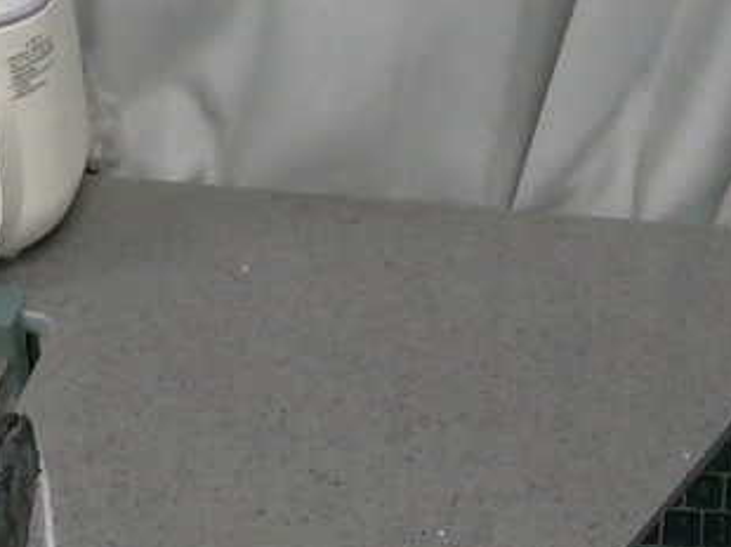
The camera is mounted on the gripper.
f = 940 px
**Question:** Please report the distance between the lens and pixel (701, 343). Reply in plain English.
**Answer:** It's roughly 61.5 cm from the lens.

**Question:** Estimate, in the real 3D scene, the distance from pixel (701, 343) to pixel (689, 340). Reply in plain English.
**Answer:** Looks like 0.7 cm.

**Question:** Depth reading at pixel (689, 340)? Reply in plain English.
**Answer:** I'd estimate 61.6 cm.

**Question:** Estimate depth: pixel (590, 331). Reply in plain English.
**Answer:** Estimated at 61.5 cm.

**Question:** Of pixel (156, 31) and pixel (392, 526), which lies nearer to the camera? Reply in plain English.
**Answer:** I'd say pixel (392, 526).

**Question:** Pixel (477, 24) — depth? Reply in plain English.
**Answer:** 65.5 cm.

